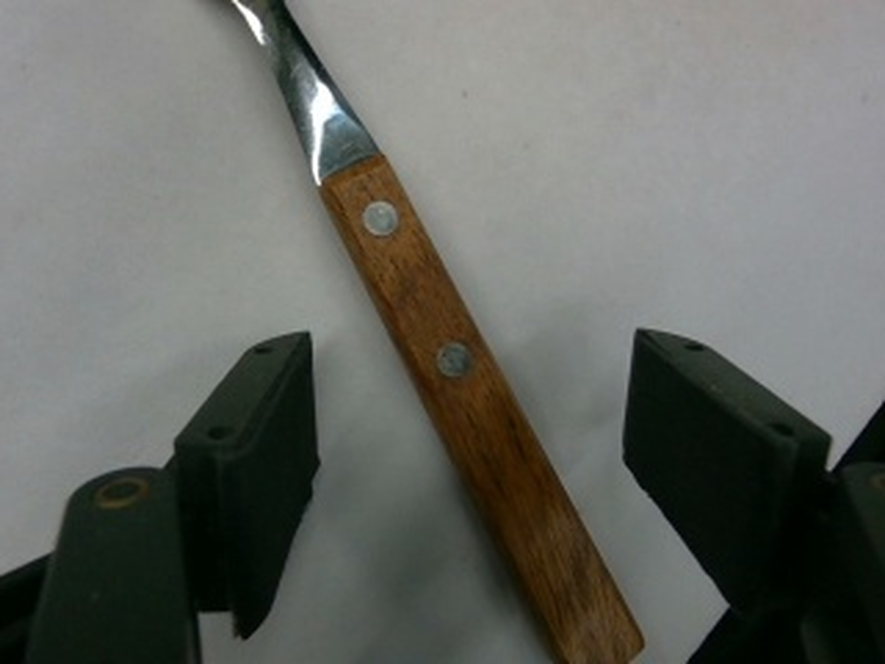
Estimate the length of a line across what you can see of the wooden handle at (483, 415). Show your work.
Real size ≈ 1.6 cm
Edge pixels: (440, 439), (515, 399)
Size in the image = √((515 − 440)² + (439 − 399)²) = 85 px
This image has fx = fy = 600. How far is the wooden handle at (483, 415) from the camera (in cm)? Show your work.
Depth = focal length × real size / size in the image = 600 × 1.6 / 85 = 11.3 cm
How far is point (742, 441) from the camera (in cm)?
7.1
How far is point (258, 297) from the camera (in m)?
0.111
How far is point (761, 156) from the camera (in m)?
0.126
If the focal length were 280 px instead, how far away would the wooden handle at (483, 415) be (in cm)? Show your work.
Depth = focal length × real size / size in the image = 280 × 1.6 / 85 = 5.3 cm
